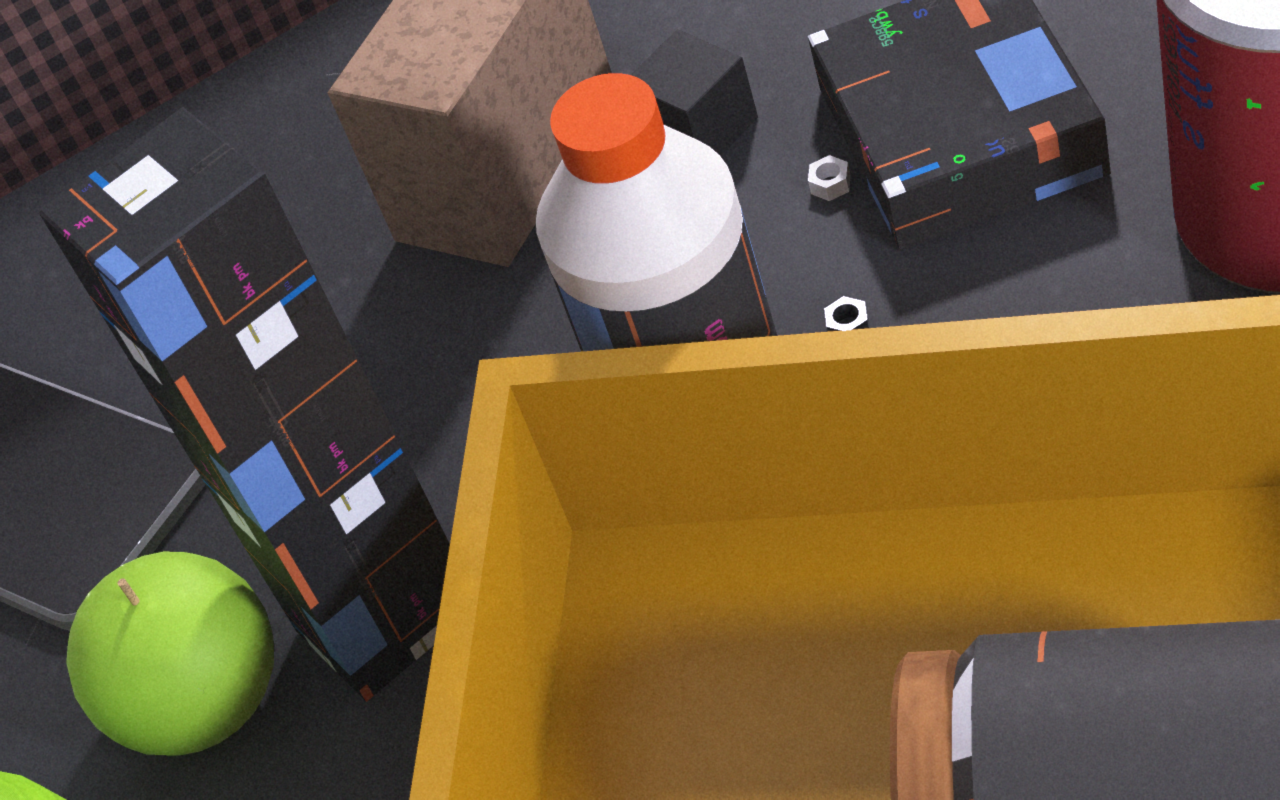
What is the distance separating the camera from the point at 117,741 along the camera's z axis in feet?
2.282

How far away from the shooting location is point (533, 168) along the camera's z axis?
0.811 m

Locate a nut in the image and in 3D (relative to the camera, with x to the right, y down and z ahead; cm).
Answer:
(829, 170), at (6.3, -7.7, 80.2)

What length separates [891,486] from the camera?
70.1cm

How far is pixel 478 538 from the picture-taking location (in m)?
0.646

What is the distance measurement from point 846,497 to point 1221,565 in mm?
109

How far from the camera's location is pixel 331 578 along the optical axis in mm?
674

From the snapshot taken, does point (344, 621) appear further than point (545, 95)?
No

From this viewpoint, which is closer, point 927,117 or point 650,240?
point 650,240

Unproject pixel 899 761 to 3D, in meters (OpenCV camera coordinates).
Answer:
(0.061, 0.085, 0.566)

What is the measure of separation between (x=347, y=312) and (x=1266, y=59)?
12.67 inches

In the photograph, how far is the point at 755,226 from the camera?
798 millimetres

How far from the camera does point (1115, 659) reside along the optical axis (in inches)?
22.39

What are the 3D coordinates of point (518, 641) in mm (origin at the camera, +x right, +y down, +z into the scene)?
(-34, 67, 668)

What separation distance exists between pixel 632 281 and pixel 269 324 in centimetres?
11.5

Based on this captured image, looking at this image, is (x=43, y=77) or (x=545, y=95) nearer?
(x=545, y=95)

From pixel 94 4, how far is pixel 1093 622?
0.501m

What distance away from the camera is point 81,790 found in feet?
2.354
